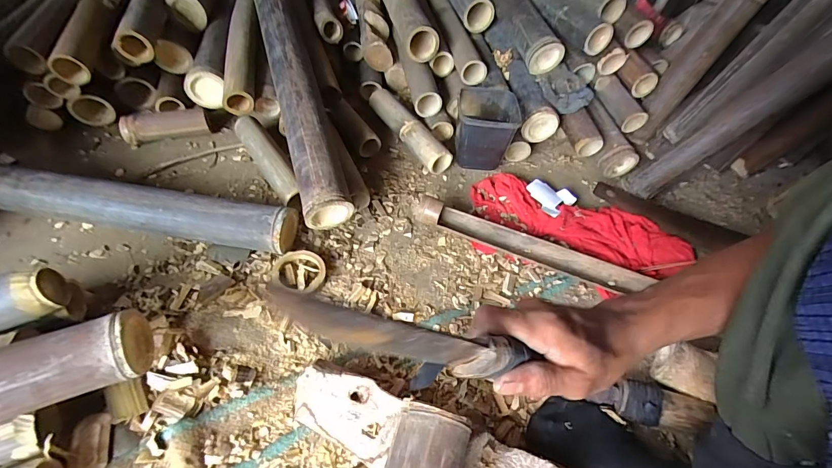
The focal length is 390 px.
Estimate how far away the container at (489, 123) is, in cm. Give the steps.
Opposite edges: (489, 87), (489, 170)
Actual size ≈ 16.7 cm
Apparent size = 170 - 87 = 83 px
Distance = focal length × actual size / apparent size = 390 × 16.7 / 83 = 78.5 cm
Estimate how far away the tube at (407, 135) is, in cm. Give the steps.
Opposite edges: (372, 92), (446, 169)
Actual size ≈ 22.4 cm
Apparent size = √((446 - 372)² + (169 - 92)²) = 107 px
Distance = focal length × actual size / apparent size = 390 × 22.4 / 107 = 81.6 cm
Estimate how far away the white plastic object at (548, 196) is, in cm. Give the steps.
Opposite edges: (529, 182), (560, 212)
Actual size ≈ 8.2 cm
Apparent size = √((560 - 529)² + (212 - 182)²) = 43 px
Distance = focal length × actual size / apparent size = 390 × 8.2 / 43 = 74.4 cm
